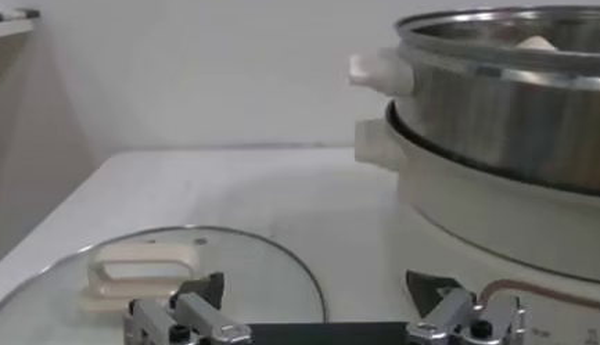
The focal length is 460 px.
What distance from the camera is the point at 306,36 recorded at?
688 mm

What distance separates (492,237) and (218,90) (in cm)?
52.8

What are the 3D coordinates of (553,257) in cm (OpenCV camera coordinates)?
(15.3, 5.1, 27.8)

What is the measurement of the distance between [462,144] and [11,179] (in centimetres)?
81.0

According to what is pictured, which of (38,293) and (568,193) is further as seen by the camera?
(38,293)

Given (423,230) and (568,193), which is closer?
(568,193)

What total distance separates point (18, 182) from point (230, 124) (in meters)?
0.412

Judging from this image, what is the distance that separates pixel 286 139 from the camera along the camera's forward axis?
75.4 centimetres

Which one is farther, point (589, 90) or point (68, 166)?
point (68, 166)

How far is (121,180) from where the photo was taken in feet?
2.177

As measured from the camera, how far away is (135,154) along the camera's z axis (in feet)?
2.469

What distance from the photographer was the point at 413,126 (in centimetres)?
34.3

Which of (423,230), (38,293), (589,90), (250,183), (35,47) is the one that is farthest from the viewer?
(35,47)

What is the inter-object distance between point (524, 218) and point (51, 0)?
71.4cm

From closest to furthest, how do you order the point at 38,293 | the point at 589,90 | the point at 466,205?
the point at 589,90 < the point at 466,205 < the point at 38,293

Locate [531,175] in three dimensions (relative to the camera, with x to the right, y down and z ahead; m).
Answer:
(0.132, 0.002, 0.264)

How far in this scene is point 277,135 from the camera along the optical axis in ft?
2.470

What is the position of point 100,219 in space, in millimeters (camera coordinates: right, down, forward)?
(-247, 58, 557)

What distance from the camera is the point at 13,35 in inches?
27.72

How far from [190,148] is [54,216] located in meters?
0.255

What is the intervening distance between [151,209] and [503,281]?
0.428 m

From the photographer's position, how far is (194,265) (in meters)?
0.360

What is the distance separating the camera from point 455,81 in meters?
0.288
